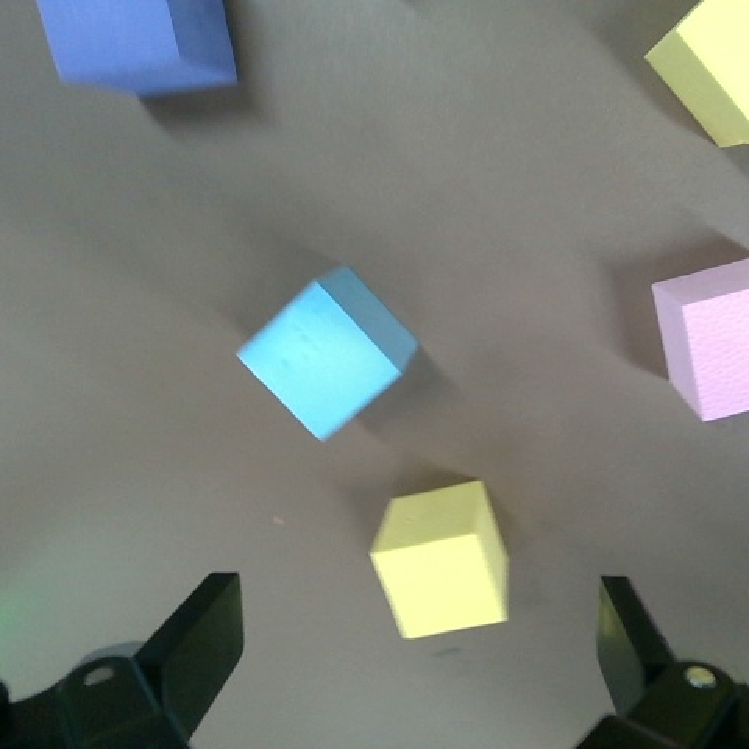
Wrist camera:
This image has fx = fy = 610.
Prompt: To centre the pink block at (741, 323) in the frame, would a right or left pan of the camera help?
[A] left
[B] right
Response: B

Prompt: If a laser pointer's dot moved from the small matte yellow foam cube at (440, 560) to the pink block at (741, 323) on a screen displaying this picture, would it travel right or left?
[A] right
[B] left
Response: A

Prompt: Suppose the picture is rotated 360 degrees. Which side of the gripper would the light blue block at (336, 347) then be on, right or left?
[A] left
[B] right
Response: A

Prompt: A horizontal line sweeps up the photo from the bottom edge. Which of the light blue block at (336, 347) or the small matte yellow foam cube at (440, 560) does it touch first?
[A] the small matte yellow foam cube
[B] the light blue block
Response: A

